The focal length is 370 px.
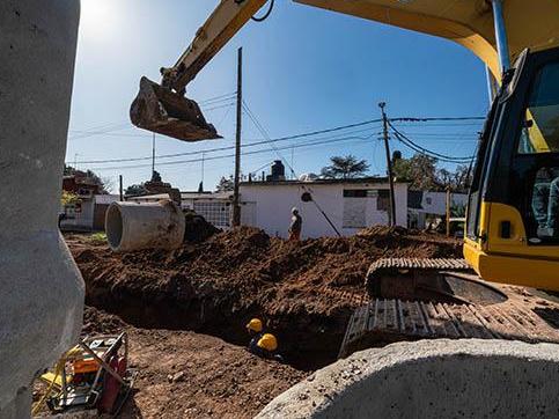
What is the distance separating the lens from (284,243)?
12.5m

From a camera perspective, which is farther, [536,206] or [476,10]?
[476,10]

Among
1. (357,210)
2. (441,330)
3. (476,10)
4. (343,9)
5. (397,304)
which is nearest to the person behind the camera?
(441,330)

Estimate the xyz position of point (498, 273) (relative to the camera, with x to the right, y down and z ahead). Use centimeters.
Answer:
(167, 49, 279)

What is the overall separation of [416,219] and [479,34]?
21682 mm

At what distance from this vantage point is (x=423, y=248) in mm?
10869

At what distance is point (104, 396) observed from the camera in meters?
4.21

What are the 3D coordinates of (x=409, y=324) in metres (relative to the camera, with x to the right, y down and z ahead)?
(0.97, 0.86, 2.75)

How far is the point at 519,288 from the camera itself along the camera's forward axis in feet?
11.9

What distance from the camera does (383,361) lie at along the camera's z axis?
173 centimetres

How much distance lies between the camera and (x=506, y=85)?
9.78 feet

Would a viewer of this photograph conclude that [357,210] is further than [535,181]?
Yes

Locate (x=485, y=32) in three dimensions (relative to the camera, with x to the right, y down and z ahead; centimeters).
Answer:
(236, -202, 419)

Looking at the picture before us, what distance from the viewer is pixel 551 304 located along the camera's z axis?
120 inches

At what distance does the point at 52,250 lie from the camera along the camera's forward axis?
1.01 meters

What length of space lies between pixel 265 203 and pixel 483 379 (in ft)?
74.2

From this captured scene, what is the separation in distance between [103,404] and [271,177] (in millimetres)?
23952

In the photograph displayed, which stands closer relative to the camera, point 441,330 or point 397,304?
point 441,330

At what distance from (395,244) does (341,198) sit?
9.82 metres

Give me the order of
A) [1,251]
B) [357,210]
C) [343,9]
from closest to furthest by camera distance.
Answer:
[1,251], [343,9], [357,210]

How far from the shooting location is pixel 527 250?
274cm

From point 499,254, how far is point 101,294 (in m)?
8.70

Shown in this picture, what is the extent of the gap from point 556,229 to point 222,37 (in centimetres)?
489
